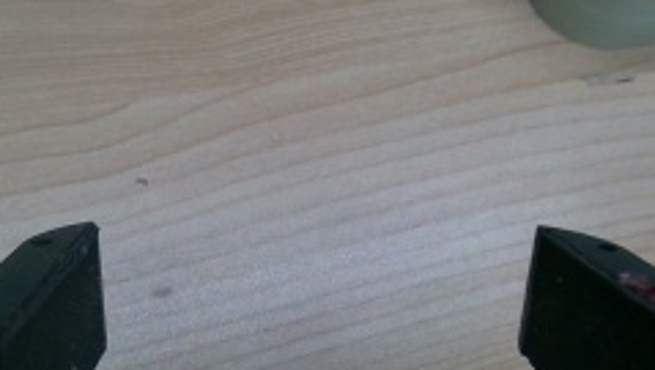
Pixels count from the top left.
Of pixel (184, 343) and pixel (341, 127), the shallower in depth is pixel (184, 343).
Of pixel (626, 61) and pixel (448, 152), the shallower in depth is pixel (448, 152).
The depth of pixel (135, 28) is seventeen centimetres.
